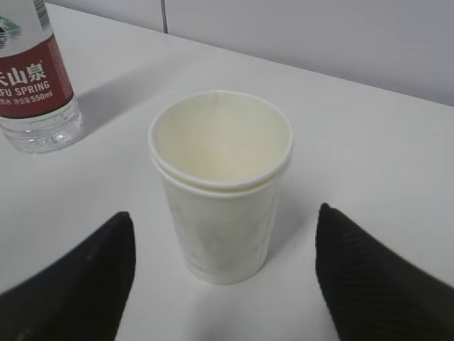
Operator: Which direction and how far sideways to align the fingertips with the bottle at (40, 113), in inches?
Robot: Approximately 5.6 in to the left.
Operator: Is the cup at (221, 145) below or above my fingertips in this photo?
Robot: The cup at (221, 145) appears above the fingertips in the photo.
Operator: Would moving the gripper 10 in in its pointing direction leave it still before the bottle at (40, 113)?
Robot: no
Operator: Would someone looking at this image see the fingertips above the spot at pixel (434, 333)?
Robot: Yes.
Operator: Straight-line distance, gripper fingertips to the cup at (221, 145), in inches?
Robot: Close to 4.0 in.
